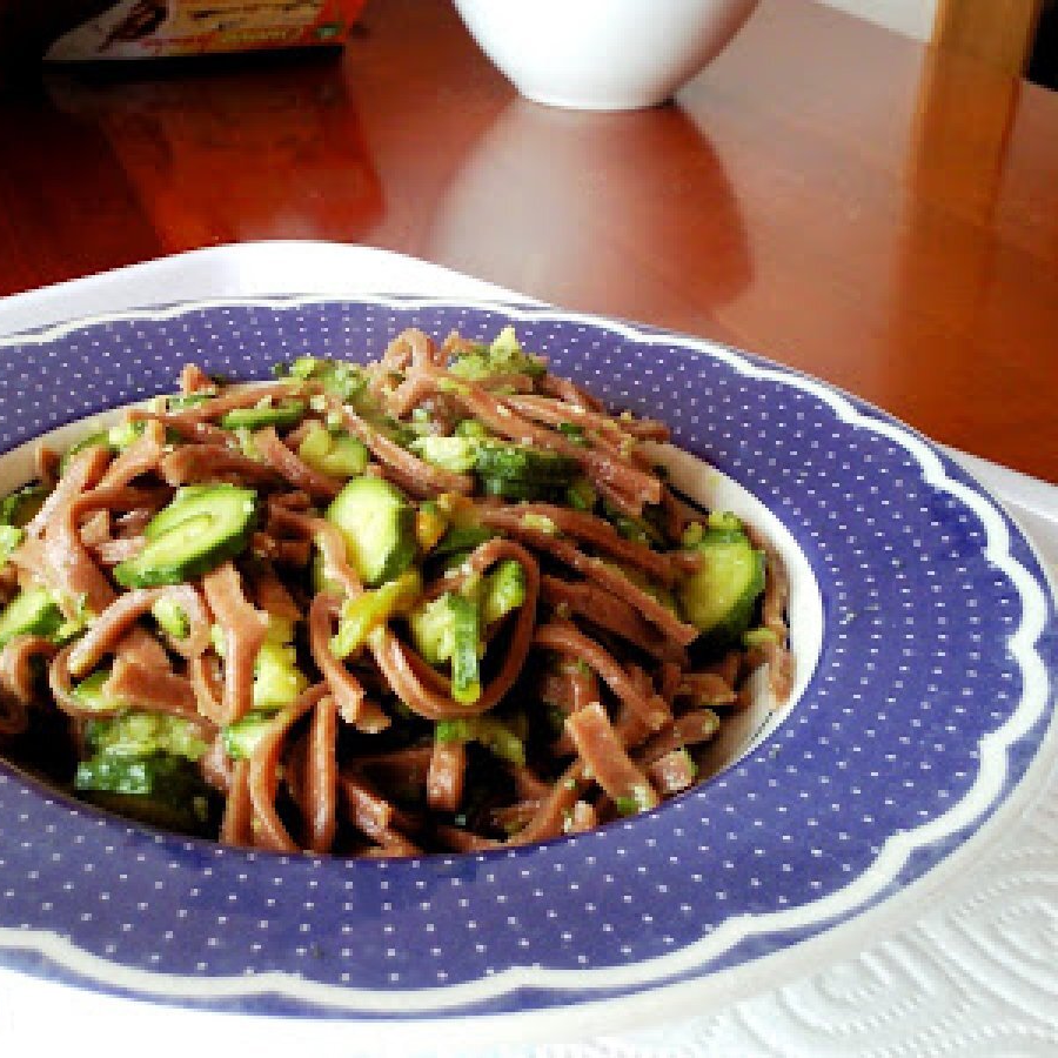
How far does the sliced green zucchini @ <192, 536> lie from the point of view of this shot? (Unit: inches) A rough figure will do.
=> 17 in
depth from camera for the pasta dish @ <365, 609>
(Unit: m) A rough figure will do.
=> 0.42 m
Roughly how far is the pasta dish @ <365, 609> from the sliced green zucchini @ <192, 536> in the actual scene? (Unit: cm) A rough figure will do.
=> 4 cm
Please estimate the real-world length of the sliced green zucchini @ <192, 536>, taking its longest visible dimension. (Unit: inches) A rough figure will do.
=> 1 in
